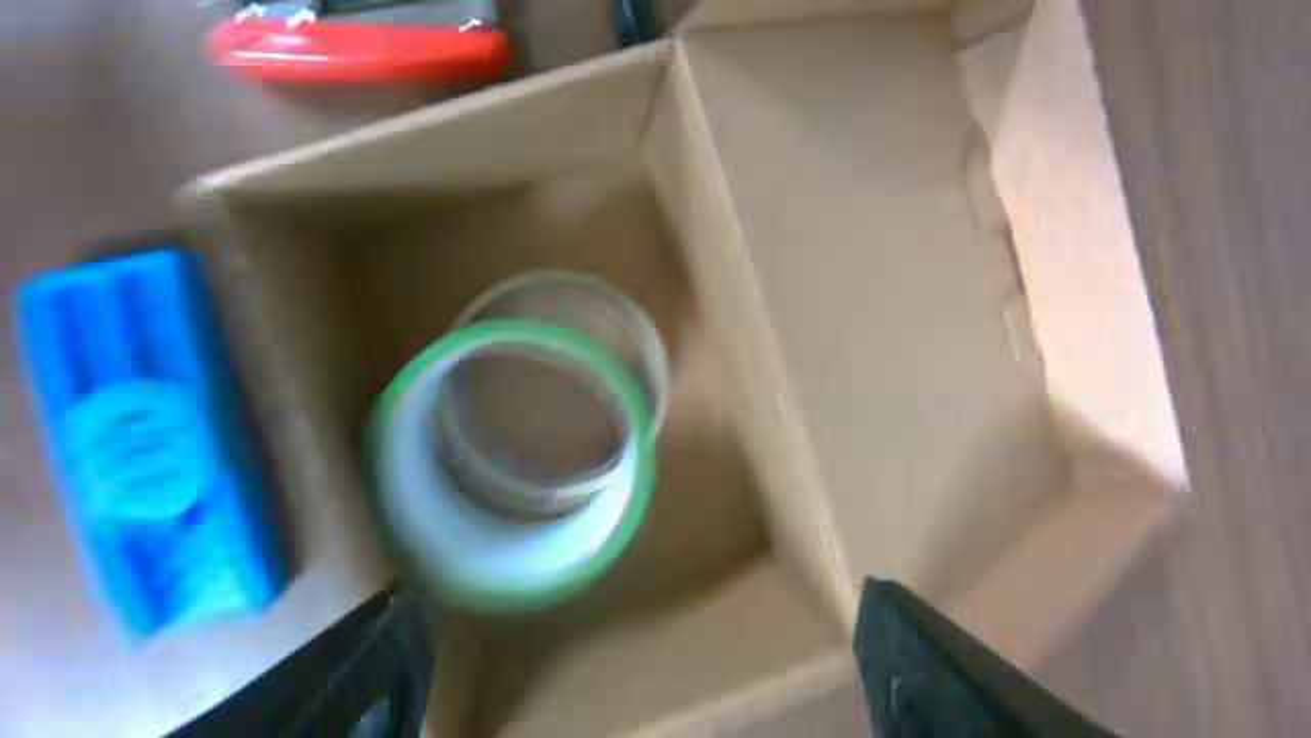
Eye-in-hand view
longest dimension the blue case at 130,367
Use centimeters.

approximately 14.2 centimeters

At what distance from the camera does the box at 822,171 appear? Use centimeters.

approximately 22.0 centimeters

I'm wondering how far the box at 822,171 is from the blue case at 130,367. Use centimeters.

approximately 25.9 centimeters

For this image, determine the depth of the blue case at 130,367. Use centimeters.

approximately 24.3 centimeters

